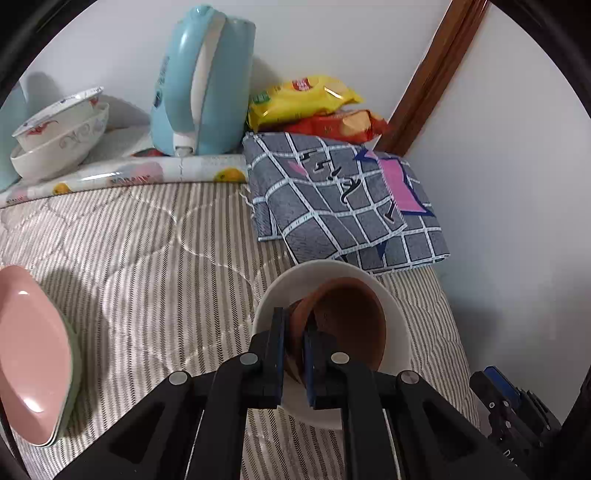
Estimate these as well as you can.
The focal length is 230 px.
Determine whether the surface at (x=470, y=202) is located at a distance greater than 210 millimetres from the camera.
yes
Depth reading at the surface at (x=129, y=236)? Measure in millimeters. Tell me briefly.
Depth: 191 millimetres.
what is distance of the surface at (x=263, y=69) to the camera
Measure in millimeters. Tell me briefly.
Looks like 302 millimetres.
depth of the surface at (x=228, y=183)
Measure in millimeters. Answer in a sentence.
The surface at (x=228, y=183) sits about 268 millimetres away.
